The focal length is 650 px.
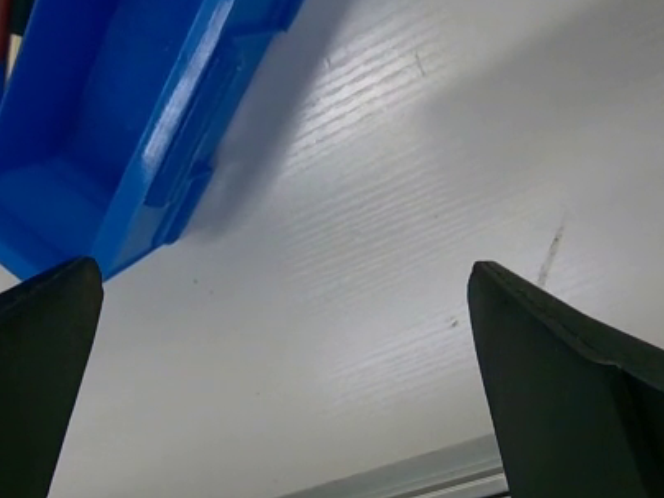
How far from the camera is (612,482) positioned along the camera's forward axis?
0.262 ft

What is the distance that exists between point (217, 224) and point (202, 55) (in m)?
0.133

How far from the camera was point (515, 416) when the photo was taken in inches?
4.62

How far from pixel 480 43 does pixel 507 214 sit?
0.076m

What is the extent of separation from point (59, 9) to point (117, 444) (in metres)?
0.273

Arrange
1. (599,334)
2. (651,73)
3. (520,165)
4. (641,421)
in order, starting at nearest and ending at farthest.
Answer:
(641,421) → (599,334) → (651,73) → (520,165)

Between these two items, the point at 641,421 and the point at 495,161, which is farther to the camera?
the point at 495,161

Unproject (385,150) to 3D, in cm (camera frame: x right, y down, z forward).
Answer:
(2.4, -4.6, 29.6)

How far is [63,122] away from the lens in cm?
33.2

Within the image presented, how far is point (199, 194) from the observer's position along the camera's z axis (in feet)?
1.085

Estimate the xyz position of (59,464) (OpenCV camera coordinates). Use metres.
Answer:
(-0.185, 0.146, 0.444)

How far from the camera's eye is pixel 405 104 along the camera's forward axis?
0.286 m

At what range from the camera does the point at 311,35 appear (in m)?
0.288

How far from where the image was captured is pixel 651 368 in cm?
8.5

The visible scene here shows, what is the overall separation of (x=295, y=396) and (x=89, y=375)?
14.0 centimetres

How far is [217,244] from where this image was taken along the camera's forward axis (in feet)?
1.125

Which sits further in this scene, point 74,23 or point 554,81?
point 74,23

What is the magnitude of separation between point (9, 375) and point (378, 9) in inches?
8.74

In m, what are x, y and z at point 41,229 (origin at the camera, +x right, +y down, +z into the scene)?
(-0.138, -0.009, 0.301)

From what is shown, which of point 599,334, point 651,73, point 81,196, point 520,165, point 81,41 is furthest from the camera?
point 81,196

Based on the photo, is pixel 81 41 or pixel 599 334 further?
pixel 81 41

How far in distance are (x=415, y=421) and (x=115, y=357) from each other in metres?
0.183

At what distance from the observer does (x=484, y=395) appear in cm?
32.4
